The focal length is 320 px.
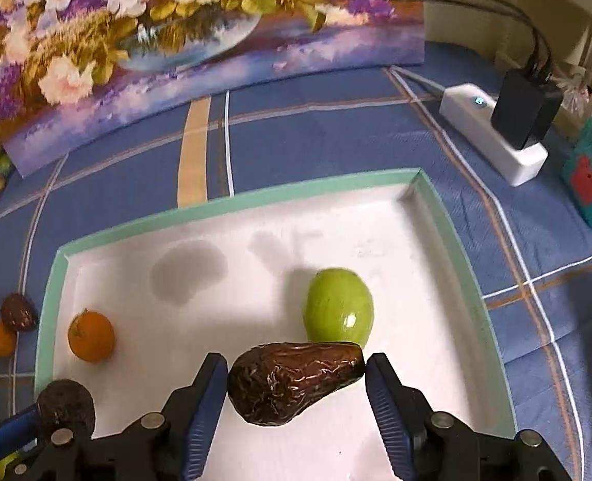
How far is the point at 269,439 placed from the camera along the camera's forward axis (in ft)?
0.49

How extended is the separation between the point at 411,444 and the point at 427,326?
0.12m

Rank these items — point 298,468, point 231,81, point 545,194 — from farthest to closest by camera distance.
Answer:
point 231,81 → point 545,194 → point 298,468

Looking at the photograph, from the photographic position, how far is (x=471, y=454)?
5.3 cm

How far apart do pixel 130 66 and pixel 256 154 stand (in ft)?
0.68

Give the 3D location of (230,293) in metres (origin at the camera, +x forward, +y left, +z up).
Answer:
(0.202, 0.043, -0.034)

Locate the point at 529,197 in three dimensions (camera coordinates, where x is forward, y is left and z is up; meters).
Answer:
(0.222, -0.204, 0.045)

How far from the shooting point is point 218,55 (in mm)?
308

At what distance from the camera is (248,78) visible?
0.34 metres

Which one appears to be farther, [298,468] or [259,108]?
[259,108]

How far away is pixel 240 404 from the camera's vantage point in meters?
0.10

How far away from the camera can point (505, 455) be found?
5.5 centimetres

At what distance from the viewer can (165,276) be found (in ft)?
0.70

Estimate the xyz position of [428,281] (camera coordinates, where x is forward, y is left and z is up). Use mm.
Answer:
(192, -86, -25)

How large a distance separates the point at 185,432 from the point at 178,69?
364mm

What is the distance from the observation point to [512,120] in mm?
205

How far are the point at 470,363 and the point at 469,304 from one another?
3.6cm

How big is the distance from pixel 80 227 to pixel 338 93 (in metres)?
0.29

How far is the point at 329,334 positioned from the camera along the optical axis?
153 mm

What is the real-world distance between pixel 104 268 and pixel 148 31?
0.26 m

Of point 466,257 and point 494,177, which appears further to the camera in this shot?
point 494,177

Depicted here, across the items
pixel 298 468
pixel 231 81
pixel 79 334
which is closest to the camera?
pixel 298 468

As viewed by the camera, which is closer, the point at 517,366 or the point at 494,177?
the point at 517,366
